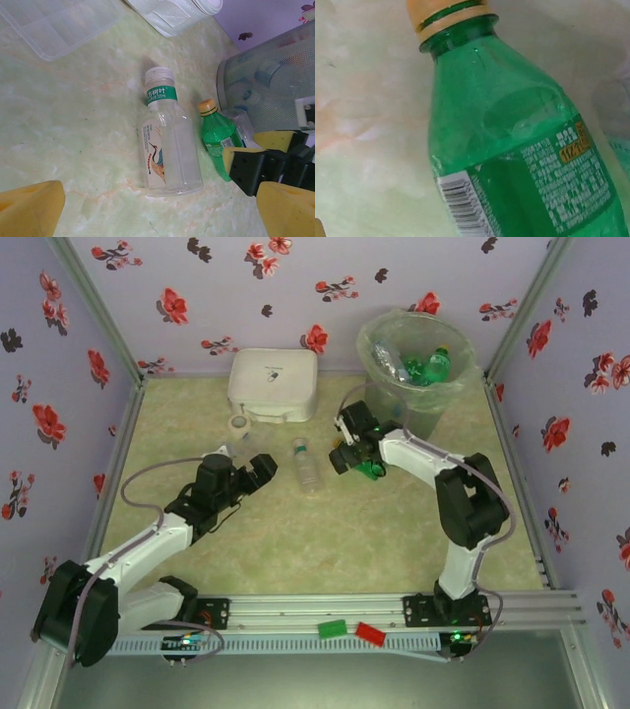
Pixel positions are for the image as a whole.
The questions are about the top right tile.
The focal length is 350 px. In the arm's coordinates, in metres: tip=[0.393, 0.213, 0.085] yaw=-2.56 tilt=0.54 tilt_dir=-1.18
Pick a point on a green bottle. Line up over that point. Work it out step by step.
Green bottle: pixel (519, 175)
Where the gripper would land: (496, 219)
Offset right in the image ≈ 0.006 m
Offset up in the image ≈ 0.013 m
Image right, in the arm's axes = (cos(yaw), sin(yaw)) = (cos(-2.56), sin(-2.56)) = (-0.836, -0.549)
Image up, in the arm's axes = (-sin(yaw), cos(yaw)) = (0.549, -0.836)
Move = offset right × image right + offset up × image up = 0.006 × (-0.836, -0.549) + 0.013 × (0.549, -0.836) = (0.002, -0.014) m
Target = tip + move = (0.393, 0.213) + (0.002, -0.014) = (0.395, 0.199) m
Distance to move = √(0.002² + (-0.014)²) = 0.014 m
Already lined up (within 0.02 m)? 0.014 < 0.02, so yes
